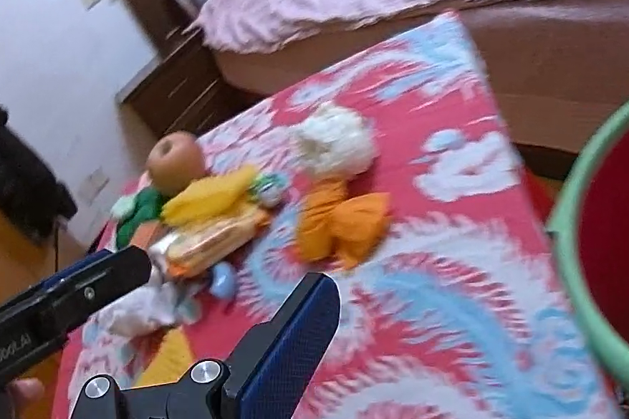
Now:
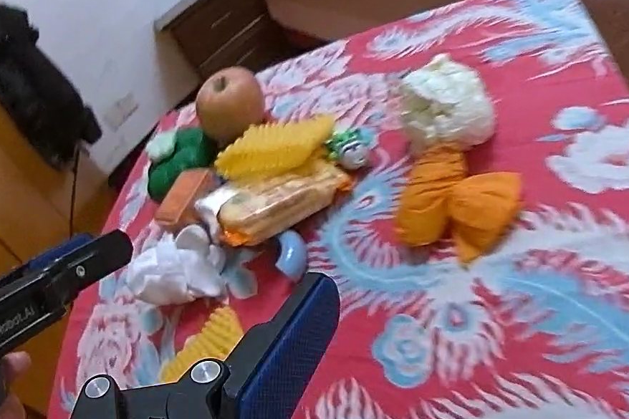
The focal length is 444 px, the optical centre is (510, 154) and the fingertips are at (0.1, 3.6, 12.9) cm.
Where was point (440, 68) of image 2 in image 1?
[325, 113]
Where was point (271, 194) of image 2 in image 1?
[204, 233]
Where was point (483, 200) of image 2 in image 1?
[355, 217]
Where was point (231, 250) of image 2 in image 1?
[180, 284]
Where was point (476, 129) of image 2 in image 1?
[354, 160]
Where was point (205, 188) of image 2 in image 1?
[157, 236]
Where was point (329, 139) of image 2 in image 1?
[252, 184]
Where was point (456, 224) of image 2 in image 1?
[339, 240]
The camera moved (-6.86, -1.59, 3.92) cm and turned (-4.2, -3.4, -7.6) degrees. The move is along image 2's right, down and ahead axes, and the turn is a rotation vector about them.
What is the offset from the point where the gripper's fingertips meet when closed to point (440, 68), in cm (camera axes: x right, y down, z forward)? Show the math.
Same point in image 1: (325, 113)
Lens distortion: too large to triangulate
Depth by eye ≈ 27.3 cm
Right of the camera = (x - centre x) · depth / focal length = (440 - 510) · 27.3 / 444 = -4.3 cm
Down from the camera = (y - centre y) · depth / focal length = (68 - 154) · 27.3 / 444 = -5.3 cm
Offset = (right, down, depth) - fingertips = (-4.3, -5.3, 27.3) - (0.1, 3.6, 12.9) = (-4.4, -8.9, 14.4) cm
Between the fingers? no
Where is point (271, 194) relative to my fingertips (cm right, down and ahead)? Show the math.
Same point in image 1: (204, 233)
Lens distortion: too large to triangulate
Depth by eye ≈ 24.7 cm
Right of the camera ≈ -14.9 cm
Down from the camera ≈ 2.5 cm
Offset = (right, down, depth) - fingertips = (-14.9, 2.5, 24.7) - (0.1, 3.6, 12.9) = (-15.0, -1.1, 11.8) cm
Between the fingers? no
